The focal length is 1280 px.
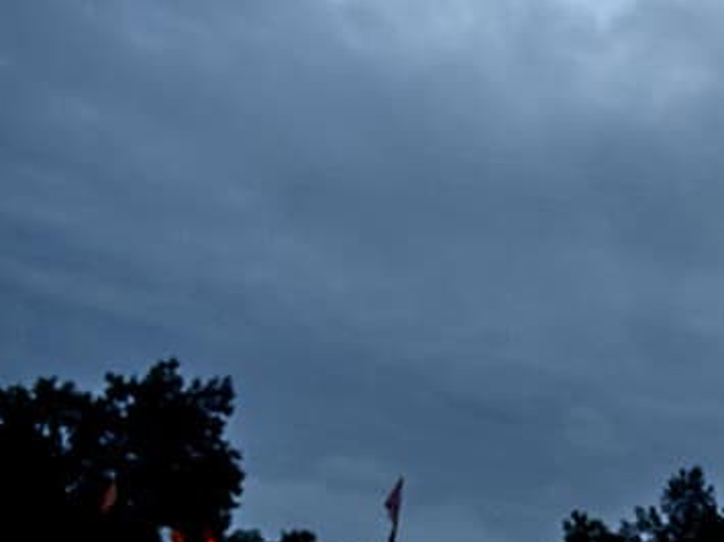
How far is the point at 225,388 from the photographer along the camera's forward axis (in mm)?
72701

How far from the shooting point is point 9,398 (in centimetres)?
6797

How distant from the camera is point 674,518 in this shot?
77.9 meters

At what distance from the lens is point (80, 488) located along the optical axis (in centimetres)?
6597

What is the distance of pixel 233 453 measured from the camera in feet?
237

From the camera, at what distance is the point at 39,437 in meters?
64.3
